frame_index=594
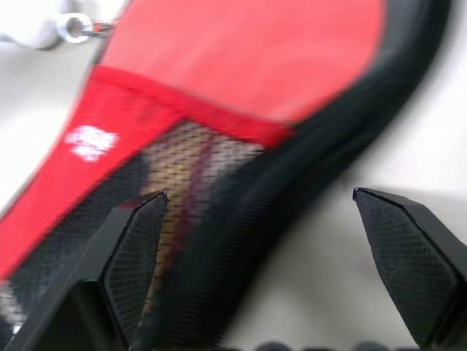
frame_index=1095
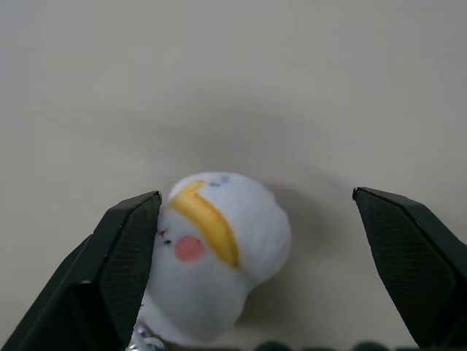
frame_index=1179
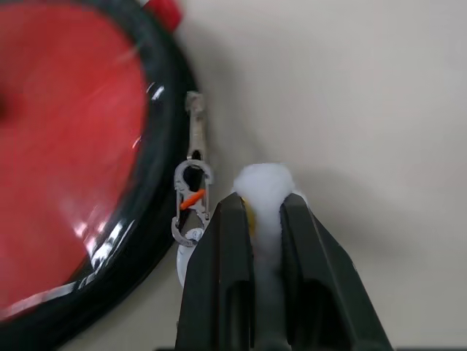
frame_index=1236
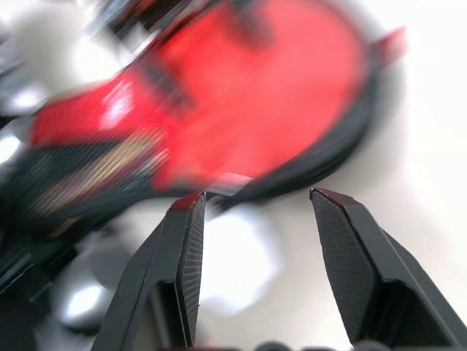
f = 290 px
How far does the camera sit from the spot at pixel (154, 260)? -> About 6.5 centimeters
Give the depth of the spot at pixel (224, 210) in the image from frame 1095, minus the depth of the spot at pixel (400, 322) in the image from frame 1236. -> 3.5 centimeters
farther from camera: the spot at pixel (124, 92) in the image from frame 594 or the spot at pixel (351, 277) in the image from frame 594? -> The spot at pixel (124, 92) in the image from frame 594
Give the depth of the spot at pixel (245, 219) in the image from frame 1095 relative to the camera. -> About 9.6 centimeters
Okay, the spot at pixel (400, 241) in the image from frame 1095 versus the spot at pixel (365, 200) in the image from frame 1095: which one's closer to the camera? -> The spot at pixel (400, 241) in the image from frame 1095
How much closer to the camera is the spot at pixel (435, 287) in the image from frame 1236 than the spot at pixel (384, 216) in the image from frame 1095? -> 2.3 centimeters
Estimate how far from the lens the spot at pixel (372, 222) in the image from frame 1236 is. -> About 7.3 centimeters
